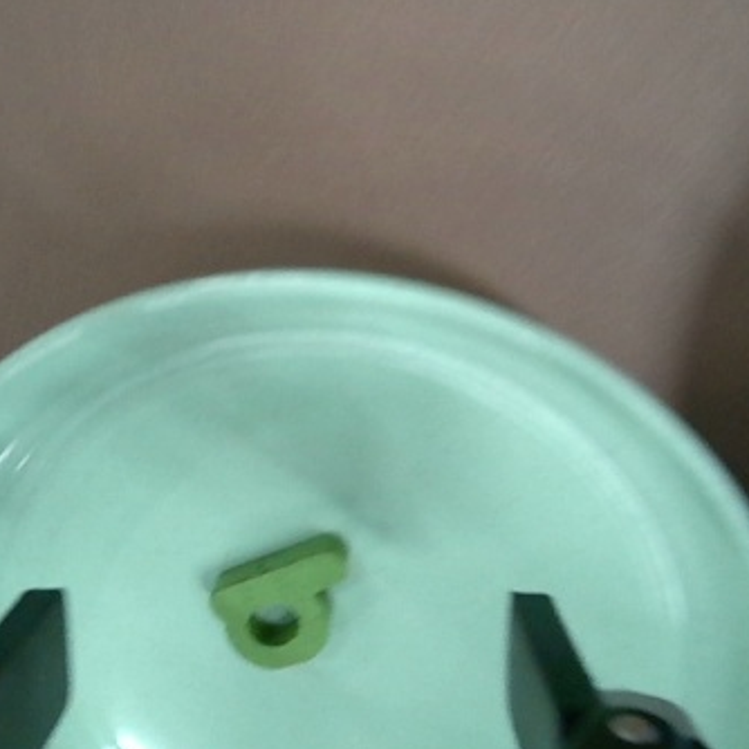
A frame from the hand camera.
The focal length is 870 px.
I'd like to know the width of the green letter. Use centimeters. 2.6 centimetres
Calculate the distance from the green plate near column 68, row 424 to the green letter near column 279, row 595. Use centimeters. 5.9 centimetres
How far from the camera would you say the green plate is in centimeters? 18.7 centimetres
